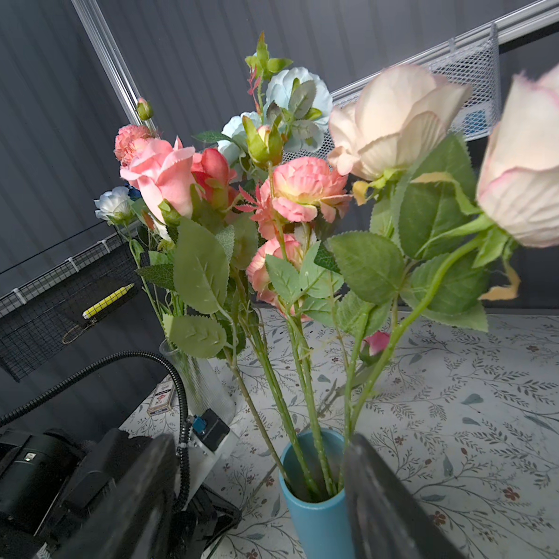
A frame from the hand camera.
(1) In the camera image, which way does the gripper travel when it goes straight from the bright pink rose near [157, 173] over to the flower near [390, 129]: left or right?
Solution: right
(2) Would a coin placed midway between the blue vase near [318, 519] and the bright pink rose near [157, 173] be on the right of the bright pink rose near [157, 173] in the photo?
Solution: yes
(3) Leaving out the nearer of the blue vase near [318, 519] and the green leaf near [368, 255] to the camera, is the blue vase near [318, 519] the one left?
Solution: yes
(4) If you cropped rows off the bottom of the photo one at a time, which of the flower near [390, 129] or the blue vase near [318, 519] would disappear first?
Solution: the blue vase
